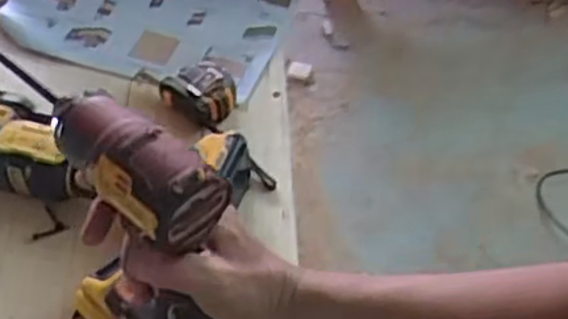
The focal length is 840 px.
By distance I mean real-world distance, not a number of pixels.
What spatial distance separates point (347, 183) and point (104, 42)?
42.51 inches

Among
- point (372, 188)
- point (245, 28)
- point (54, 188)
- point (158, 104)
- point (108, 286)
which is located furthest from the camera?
point (372, 188)

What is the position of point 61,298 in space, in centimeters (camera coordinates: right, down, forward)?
(-18.2, 11.4, 69.0)

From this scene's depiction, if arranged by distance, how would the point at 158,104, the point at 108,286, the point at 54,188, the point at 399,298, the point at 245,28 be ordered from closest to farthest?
the point at 399,298
the point at 108,286
the point at 54,188
the point at 158,104
the point at 245,28

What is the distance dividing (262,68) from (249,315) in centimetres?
36.9

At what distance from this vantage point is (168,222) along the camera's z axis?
0.469 m

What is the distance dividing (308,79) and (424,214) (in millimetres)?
477

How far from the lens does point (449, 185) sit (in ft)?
6.347

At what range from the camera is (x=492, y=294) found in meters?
0.514

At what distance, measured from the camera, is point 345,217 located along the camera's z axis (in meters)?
1.904

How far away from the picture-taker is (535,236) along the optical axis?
6.091 ft

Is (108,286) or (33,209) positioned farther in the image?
(33,209)

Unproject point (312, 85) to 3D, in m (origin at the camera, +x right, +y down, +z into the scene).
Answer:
(0.073, -0.189, 2.154)

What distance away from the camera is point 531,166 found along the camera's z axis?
76.53 inches

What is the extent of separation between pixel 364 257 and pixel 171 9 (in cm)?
113.5

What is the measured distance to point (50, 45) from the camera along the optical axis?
34.59 inches

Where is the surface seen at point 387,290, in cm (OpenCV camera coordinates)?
(6.6, 8.4, 53.9)

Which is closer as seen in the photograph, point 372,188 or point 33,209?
point 33,209

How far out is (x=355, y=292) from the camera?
21.35 inches

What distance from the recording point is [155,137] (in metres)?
0.490

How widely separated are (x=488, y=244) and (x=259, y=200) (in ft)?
3.988

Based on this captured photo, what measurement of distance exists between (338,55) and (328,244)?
58.0cm

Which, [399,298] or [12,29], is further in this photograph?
[12,29]
